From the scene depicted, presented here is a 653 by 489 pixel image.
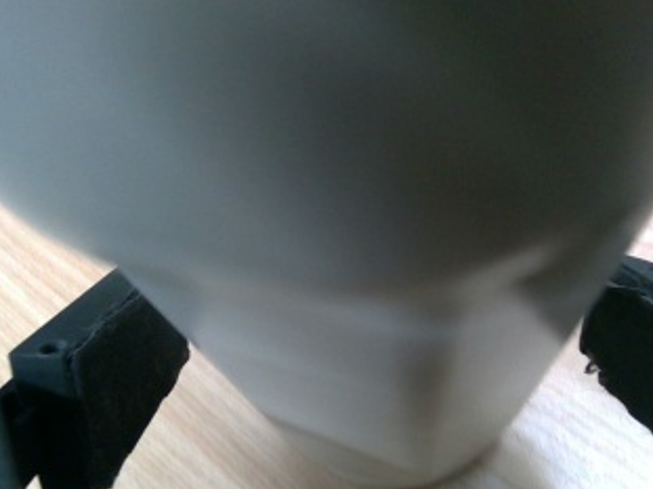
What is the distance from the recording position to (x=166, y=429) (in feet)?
0.496

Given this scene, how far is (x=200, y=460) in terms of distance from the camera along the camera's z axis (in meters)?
0.143

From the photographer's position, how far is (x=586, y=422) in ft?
0.417

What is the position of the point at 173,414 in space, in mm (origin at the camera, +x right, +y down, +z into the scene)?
(-51, 57, 154)

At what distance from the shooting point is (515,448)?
0.119 meters

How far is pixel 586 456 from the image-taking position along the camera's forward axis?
12.2cm

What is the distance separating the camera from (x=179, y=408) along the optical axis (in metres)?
0.155

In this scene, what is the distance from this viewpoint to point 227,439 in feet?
0.477

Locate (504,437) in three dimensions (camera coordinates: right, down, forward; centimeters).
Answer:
(4.7, 5.1, 11.7)

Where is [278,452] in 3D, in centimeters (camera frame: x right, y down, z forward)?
(-1.4, 6.1, 13.4)

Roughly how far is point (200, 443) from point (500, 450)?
91mm

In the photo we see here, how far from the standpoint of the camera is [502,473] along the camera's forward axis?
0.118m

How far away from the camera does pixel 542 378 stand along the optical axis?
12.8 centimetres
